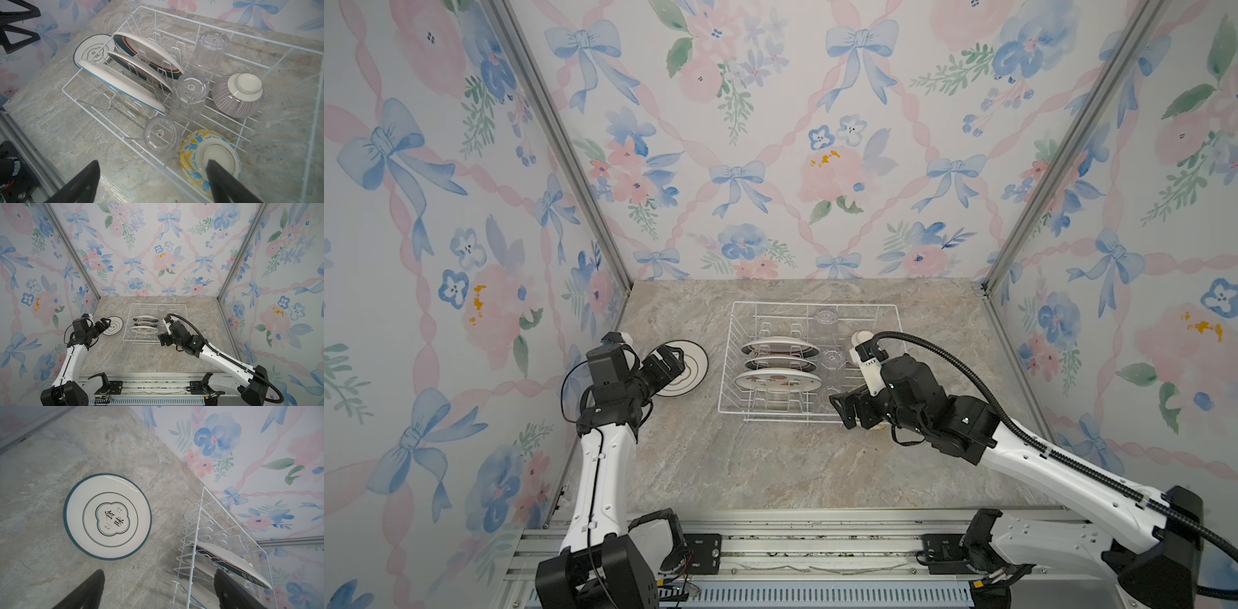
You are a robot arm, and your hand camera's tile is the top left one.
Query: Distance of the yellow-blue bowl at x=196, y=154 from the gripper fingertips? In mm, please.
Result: around 151 millimeters
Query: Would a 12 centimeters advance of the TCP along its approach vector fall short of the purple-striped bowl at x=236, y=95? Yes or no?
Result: yes
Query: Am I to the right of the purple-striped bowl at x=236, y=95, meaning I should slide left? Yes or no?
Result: no
